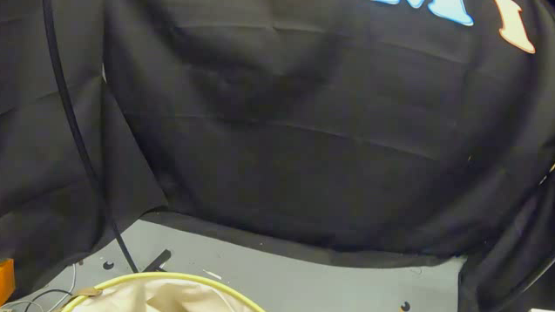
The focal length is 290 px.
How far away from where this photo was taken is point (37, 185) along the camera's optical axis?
0.554 metres

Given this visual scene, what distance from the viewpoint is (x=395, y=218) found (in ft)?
2.878

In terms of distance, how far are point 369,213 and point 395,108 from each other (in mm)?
401

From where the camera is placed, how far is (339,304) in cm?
72.4

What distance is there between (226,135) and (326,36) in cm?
45.1

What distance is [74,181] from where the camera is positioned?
2.158ft

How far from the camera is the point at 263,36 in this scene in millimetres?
710

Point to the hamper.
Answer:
[181, 282]

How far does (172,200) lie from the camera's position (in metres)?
0.988

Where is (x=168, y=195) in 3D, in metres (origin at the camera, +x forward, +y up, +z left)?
(0.981, -0.162, 0.410)

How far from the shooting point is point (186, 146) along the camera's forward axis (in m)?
0.875

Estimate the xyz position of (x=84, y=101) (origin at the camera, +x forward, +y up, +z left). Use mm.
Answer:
(670, 220, 549)

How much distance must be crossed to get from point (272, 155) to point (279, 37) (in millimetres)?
403

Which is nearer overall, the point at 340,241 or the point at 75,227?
the point at 75,227

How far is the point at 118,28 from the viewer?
0.713 meters

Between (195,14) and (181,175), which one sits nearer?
(195,14)

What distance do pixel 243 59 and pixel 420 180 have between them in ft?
2.168
